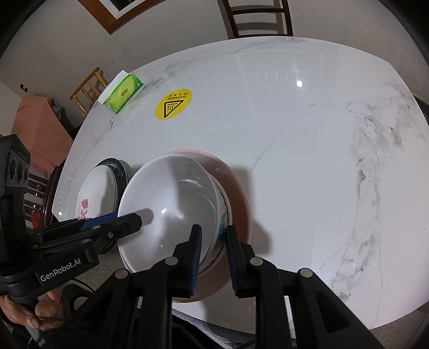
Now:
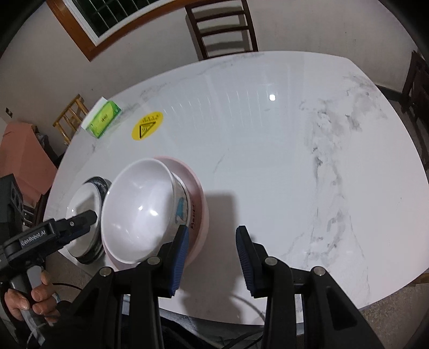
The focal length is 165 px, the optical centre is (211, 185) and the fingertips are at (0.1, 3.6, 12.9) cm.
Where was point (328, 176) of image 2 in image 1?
[369, 194]
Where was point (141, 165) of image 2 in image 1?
[169, 161]
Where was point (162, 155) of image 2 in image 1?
[193, 146]
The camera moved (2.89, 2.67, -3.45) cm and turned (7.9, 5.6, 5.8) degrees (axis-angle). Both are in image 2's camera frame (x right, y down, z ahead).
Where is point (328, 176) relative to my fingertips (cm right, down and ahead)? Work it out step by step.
In image 1: (369, 194)
Lens distortion: noticeable, but triangulation still works here
Without the rotation = (369, 194) rotated by (-7.9, -5.6, -5.8) degrees = (343, 201)
Shift in y = 201 - 176 = 25 px
Pixels from centre = 201 - 185 = 16 px
Depth = (focal length × move down - pixels from centre × move ahead) / shift = (165 × 2.67 - 16 × (-3.45)) / 25 = (440.55 - (-55.2)) / 25 = 495.75 / 25 = 19.8 cm
Right of the camera ≈ 17.1 cm
Down from the camera ≈ -1.4 cm
From the fingertips = (right, down, depth) - fingertips = (17.1, -1.4, 19.8) - (0.1, 3.6, 12.9) = (17.0, -5.0, 6.9) cm
Between the fingers? no
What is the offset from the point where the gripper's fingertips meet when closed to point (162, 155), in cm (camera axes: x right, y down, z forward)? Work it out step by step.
In image 1: (193, 146)
Lens distortion: too large to triangulate
Estimated depth ≈ 31.2 cm
Right of the camera ≈ -9.6 cm
Down from the camera ≈ -6.1 cm
From the fingertips = (right, down, depth) - fingertips = (-9.6, -6.1, 31.2) - (0.1, 3.6, 12.9) = (-9.7, -9.7, 18.3) cm
Between the fingers? no
